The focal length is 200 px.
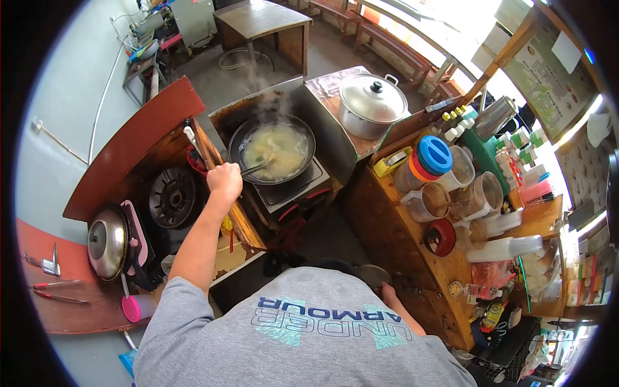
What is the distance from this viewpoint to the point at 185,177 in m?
0.666

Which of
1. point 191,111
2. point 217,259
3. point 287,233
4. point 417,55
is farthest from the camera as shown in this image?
point 417,55

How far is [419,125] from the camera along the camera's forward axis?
66.7 centimetres

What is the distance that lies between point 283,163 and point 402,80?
2.286 m

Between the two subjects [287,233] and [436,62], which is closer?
[287,233]

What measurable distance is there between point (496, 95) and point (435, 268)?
1.694 metres

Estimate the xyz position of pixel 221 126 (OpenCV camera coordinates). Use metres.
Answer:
(-0.375, -0.278, 0.654)

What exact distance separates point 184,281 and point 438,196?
86.4 cm

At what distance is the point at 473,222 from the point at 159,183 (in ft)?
4.561

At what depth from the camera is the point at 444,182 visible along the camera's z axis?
0.649m

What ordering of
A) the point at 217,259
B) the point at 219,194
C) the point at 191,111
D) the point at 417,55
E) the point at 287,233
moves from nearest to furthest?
the point at 219,194, the point at 191,111, the point at 217,259, the point at 287,233, the point at 417,55

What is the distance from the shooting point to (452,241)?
2.243ft

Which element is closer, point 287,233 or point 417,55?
point 287,233

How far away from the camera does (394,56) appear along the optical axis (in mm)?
1895

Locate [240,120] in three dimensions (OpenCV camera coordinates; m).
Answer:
(-0.305, -0.306, 0.679)

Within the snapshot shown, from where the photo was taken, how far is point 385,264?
1.154 m

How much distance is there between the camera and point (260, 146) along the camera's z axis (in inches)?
29.21

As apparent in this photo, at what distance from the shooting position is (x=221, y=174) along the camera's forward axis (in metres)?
0.430

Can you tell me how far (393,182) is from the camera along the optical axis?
2.555ft

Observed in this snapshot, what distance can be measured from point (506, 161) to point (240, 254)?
1222 mm

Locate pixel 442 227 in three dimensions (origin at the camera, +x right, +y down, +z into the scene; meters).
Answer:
(0.504, 0.113, 0.704)

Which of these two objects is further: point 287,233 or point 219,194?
point 287,233

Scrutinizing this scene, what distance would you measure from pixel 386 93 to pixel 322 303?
85.0cm
